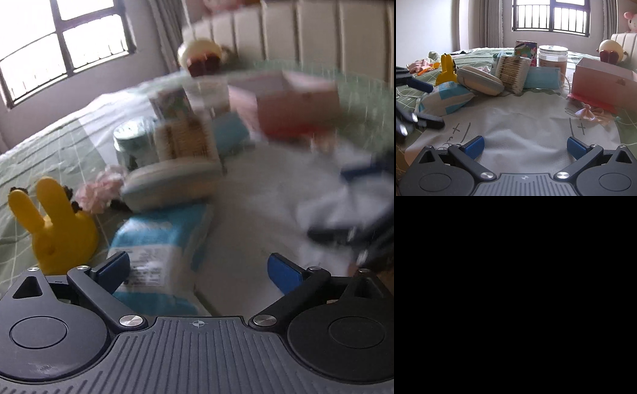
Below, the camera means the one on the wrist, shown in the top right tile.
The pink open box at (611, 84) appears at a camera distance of 210 millimeters.
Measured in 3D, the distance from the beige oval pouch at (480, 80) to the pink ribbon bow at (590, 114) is 196 millimeters.
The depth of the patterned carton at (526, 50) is 293 millimeters.
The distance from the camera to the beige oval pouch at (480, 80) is 226 millimeters.
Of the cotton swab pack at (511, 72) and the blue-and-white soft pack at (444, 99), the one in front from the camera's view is the blue-and-white soft pack.
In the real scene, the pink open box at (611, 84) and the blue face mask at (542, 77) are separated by 152 millimeters, point to point.
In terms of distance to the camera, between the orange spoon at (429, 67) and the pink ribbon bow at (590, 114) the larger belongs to the orange spoon.
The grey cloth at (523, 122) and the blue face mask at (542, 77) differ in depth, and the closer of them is the grey cloth.
